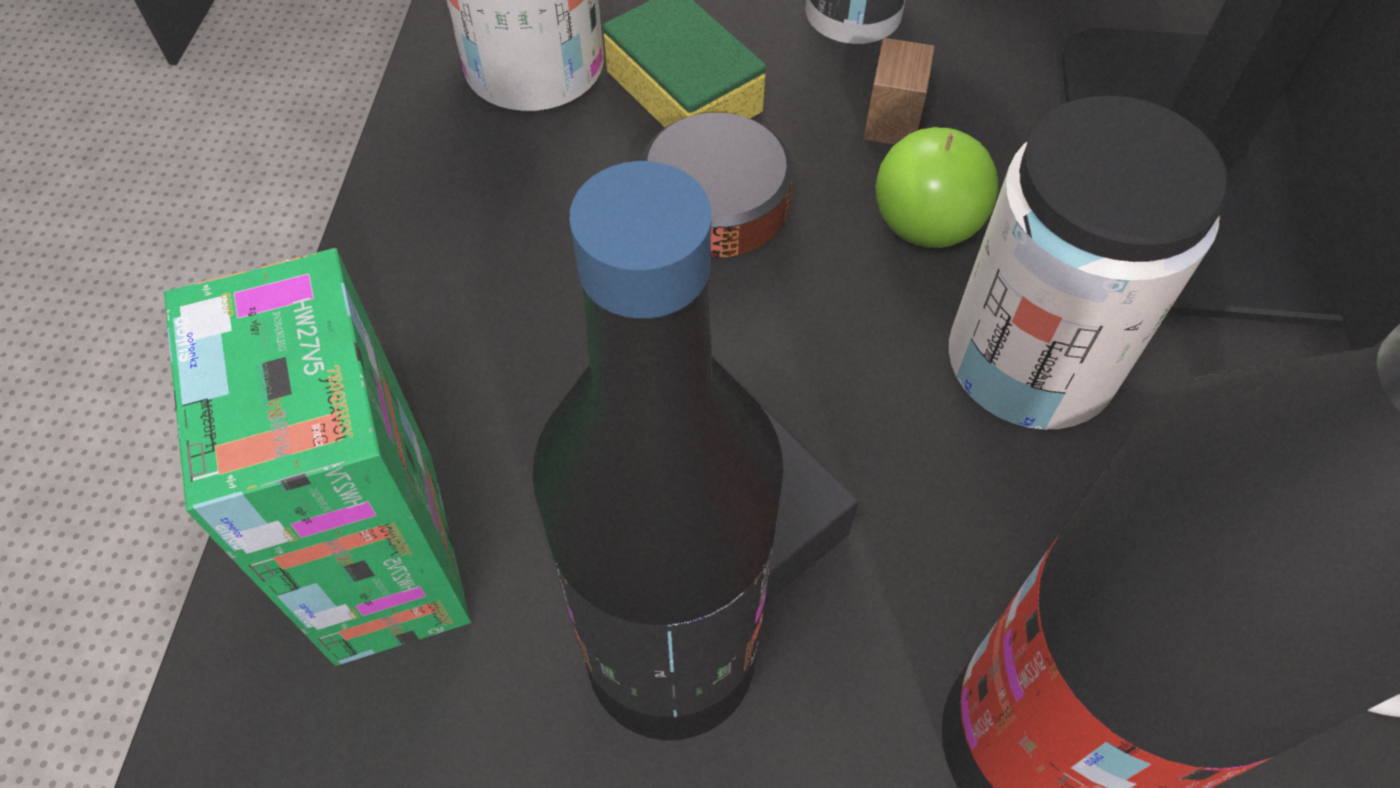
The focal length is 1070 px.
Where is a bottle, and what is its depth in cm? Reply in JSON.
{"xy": [657, 467], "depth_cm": 28.0}
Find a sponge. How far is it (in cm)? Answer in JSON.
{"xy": [682, 62], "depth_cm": 62.9}
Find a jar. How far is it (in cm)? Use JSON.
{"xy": [1084, 258], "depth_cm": 43.3}
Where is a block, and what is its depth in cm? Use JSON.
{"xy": [898, 90], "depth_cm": 61.0}
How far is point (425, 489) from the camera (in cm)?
46.1
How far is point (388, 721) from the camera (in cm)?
46.8
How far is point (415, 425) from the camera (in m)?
0.500
